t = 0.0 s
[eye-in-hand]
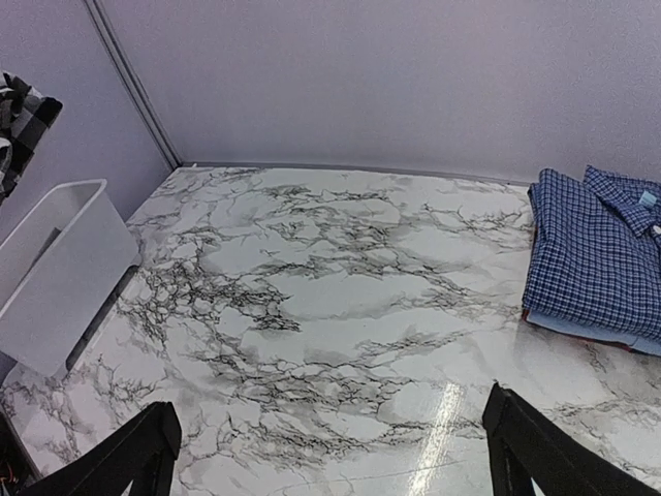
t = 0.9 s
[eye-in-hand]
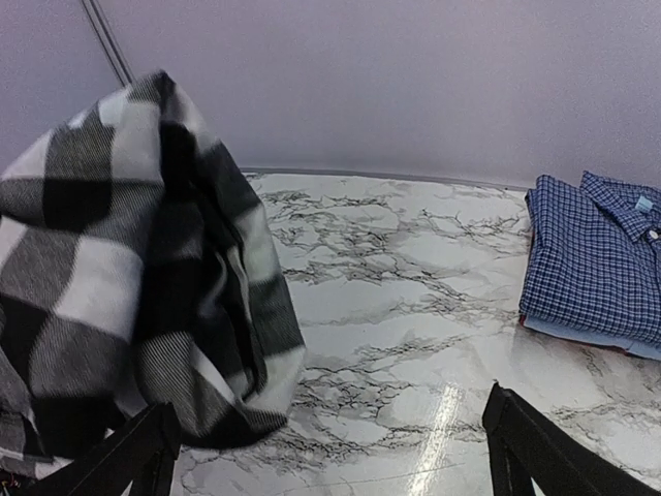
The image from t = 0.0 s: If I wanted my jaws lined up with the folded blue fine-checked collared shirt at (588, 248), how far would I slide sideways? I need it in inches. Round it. 10 to the right
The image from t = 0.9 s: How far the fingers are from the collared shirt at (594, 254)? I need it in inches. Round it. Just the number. 13
